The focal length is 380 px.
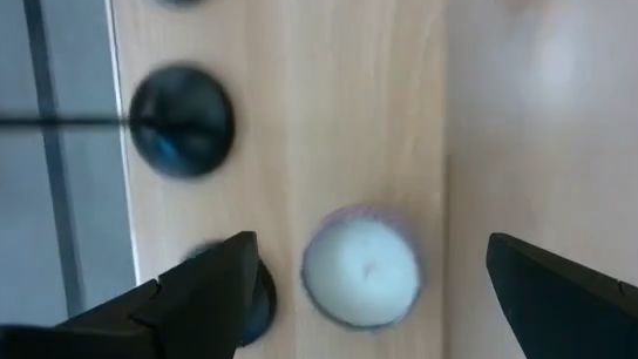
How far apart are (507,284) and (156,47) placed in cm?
20.2

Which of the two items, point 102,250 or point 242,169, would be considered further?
point 102,250

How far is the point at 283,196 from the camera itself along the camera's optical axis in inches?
7.85

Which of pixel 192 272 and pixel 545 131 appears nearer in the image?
pixel 192 272

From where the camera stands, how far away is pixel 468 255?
21.9 centimetres

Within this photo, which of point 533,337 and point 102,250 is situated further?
point 102,250

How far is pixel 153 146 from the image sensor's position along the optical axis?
19.6 centimetres

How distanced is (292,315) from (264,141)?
0.094m

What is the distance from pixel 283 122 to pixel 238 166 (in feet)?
0.110

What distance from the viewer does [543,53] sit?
195 millimetres

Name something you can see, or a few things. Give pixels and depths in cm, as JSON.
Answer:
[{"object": "tealight", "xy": [361, 268], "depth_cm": 18.9}]

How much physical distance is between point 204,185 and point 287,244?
5.5 centimetres

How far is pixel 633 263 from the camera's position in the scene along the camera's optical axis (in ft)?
0.635

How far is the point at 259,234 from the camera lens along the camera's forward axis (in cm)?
20.5

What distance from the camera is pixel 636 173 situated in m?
0.189

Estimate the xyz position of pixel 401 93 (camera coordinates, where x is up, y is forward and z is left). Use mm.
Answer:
(41, 177, -39)

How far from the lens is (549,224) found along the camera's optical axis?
0.669 ft

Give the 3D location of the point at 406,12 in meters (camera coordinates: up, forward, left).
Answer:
(0.077, 0.173, -0.040)
